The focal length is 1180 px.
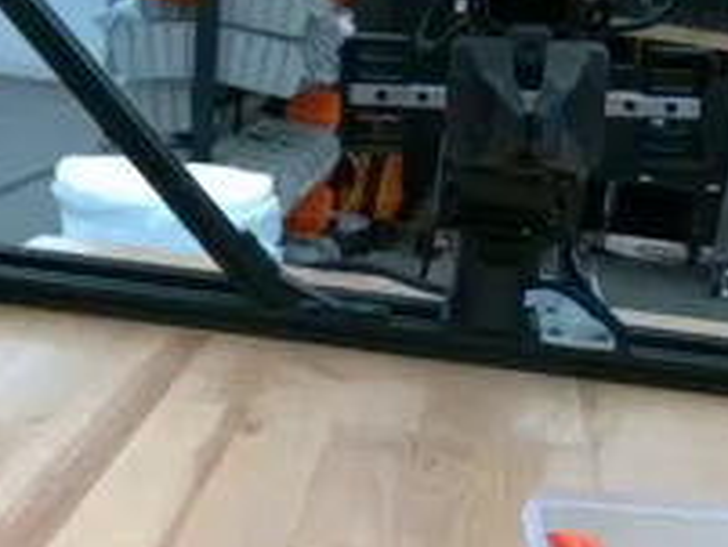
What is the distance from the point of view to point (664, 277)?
3751 mm

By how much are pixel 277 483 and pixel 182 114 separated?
2.219 metres

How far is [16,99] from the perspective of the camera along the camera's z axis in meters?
5.157

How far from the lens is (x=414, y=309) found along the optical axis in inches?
31.45

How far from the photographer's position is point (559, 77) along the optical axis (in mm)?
557

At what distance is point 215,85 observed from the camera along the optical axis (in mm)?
2649

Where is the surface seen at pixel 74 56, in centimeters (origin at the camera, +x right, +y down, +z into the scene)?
(-17.0, -12.7, 73.5)

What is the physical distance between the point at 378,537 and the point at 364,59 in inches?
9.92

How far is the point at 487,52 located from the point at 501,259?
0.667 ft

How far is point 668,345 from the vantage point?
0.775 metres

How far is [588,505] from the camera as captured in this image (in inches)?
18.90

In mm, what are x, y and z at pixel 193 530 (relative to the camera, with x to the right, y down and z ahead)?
(-72, 110, 499)

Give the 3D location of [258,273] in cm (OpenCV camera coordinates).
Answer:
(-6.5, 0.2, 76.6)

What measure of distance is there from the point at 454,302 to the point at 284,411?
0.166 metres

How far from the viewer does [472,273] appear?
75.1 centimetres

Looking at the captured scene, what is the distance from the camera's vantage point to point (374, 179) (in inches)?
155.03
